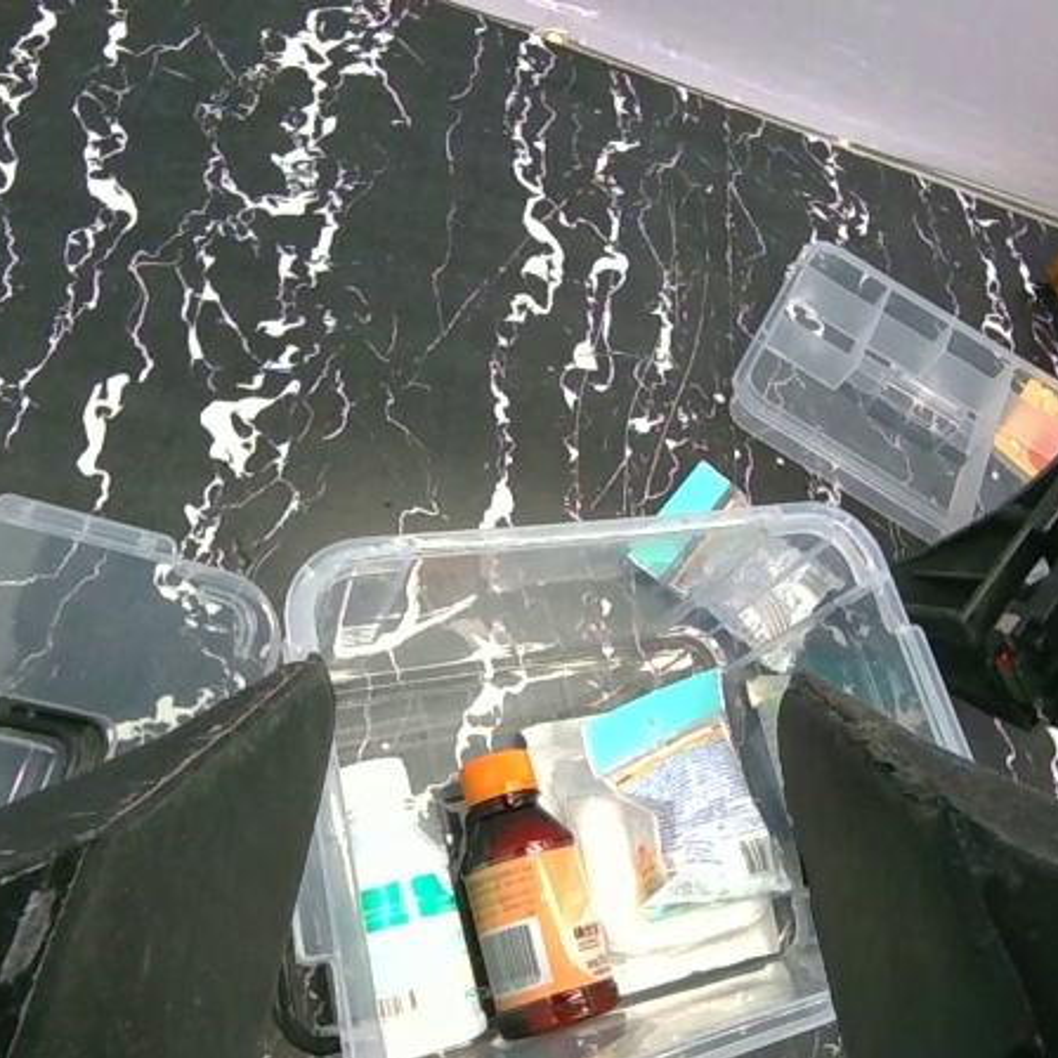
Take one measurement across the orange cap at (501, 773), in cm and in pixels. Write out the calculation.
True size ~ 2.6 cm
Edges: (464, 784), (530, 766)
Apparent size = sqrt((530 - 464)**2 + (784 - 766)**2) = 68 px
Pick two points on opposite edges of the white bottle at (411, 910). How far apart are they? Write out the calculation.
True size ~ 9.9 cm
Edges: (381, 758), (439, 1050)
Apparent size = sqrt((439 - 381)**2 + (1050 - 758)**2) = 298 px
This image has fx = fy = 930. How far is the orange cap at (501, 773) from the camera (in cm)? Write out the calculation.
Depth = focal length * true size / apparent size = 930 * 2.6 / 68 = 35.6 cm
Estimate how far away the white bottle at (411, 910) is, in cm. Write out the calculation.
Depth = focal length * true size / apparent size = 930 * 9.9 / 298 = 30.9 cm
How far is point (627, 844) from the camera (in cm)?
37.1
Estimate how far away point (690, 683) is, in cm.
39.3
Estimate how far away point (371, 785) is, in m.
0.33
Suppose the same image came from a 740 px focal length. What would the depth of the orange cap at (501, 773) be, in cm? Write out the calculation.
Depth = focal length * true size / apparent size = 740 * 2.6 / 68 = 28.3 cm
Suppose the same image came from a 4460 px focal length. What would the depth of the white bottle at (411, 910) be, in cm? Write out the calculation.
Depth = focal length * true size / apparent size = 4460 * 9.9 / 298 = 148.2 cm
